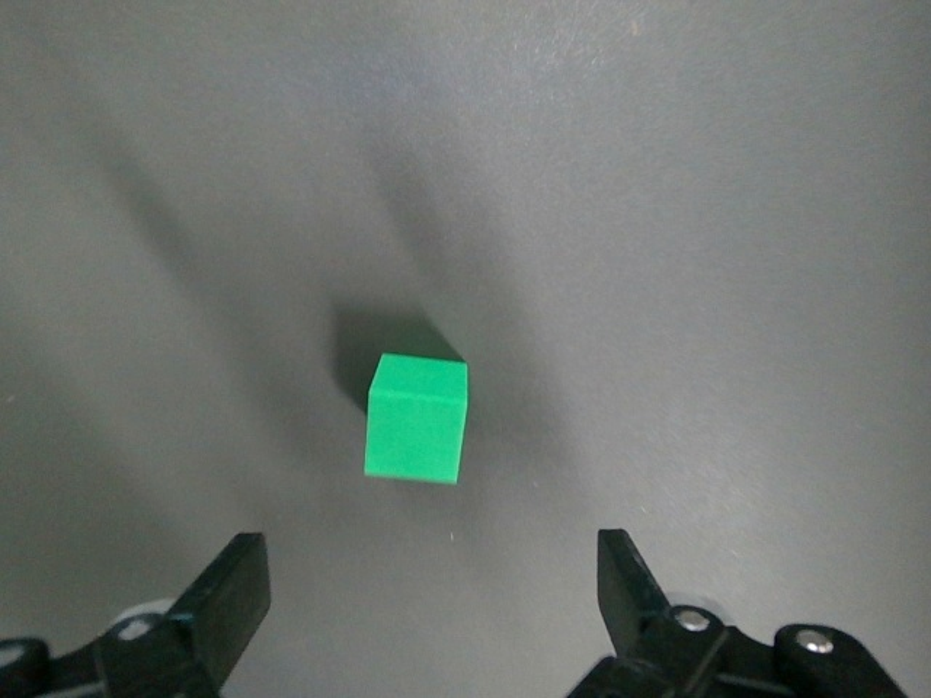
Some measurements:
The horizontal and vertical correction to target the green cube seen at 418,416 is 1 centimeter to the left and 4 centimeters up.
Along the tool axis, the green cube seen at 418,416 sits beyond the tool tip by 4 centimeters.
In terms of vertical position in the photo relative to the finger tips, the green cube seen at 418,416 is further up.
